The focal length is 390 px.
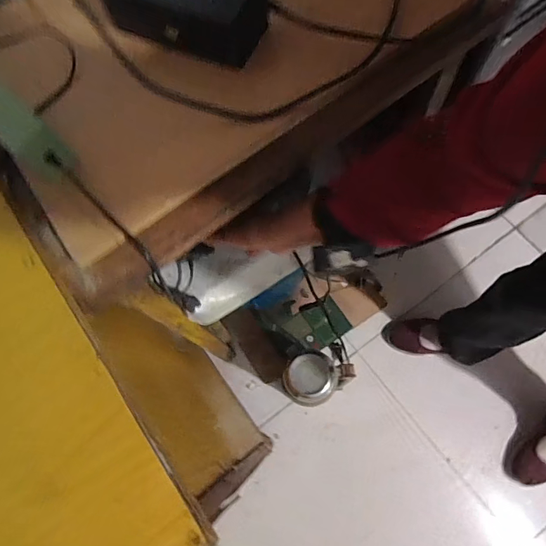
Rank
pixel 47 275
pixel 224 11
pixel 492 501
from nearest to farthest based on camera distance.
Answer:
pixel 47 275, pixel 224 11, pixel 492 501

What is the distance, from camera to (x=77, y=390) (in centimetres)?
32.1

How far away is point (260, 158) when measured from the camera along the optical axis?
1.448 ft

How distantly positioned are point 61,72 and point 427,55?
0.415 metres

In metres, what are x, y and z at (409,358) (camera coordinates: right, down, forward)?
(0.389, 0.247, 1.116)

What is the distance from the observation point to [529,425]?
1.002 m

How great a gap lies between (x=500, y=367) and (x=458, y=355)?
19.0 centimetres

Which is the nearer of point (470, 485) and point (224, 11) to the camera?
point (224, 11)

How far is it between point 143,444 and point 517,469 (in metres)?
1.054

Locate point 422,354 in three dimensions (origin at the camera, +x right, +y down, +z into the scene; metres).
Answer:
(0.422, 0.232, 1.102)

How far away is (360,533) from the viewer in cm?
99.8

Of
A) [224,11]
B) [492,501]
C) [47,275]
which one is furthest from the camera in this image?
[492,501]

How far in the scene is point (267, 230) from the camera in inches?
19.19

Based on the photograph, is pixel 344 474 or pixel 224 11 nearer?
pixel 224 11

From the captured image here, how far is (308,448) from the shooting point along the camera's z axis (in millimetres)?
1060

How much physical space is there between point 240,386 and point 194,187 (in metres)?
0.790

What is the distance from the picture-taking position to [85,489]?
0.294 meters

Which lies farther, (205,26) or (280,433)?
(280,433)

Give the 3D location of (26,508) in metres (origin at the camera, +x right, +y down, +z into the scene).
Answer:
(-0.190, 0.182, 0.291)

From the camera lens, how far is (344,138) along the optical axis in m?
0.465

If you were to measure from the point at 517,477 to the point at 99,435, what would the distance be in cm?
107.8

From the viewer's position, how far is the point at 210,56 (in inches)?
18.44

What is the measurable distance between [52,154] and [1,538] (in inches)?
13.32
